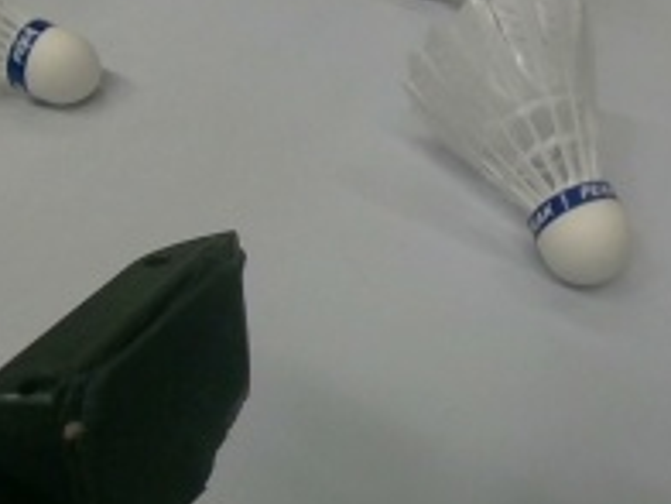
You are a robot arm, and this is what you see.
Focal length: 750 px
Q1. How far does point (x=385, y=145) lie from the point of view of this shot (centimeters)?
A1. 25.2 centimeters

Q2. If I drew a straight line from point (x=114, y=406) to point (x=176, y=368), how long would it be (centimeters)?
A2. 1.0 centimeters

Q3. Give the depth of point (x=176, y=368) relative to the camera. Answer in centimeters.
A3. 7.9 centimeters

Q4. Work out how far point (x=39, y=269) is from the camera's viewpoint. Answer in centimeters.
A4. 23.0 centimeters

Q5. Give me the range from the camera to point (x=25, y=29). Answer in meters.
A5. 0.268 meters

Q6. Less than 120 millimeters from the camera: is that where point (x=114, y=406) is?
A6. yes

